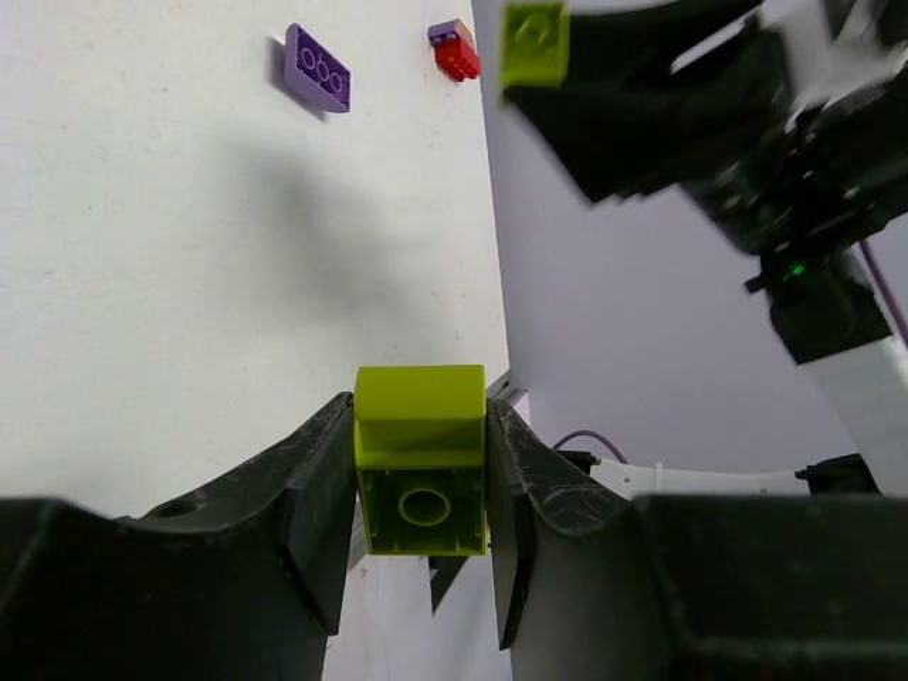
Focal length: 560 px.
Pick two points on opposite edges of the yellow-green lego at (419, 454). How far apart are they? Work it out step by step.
Real span ≈ 5.0 cm
Edges: (419, 366), (419, 554)
Span in the image = 554 − 366 = 188 px
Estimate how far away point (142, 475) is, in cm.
27.4
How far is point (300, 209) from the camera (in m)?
0.393
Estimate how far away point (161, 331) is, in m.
0.286
